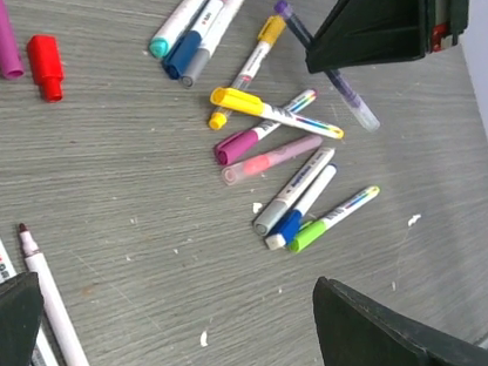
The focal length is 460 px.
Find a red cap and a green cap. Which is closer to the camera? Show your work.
Red cap: at (43, 46), depth ≈ 24.1 cm
Green cap: at (309, 234), depth ≈ 34.9 cm
Comparison: 24.1 < 34.9
Answer: red cap
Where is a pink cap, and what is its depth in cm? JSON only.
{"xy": [228, 149], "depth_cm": 31.4}
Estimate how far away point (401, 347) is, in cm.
9.0
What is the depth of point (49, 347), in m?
0.22
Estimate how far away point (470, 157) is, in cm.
60.4
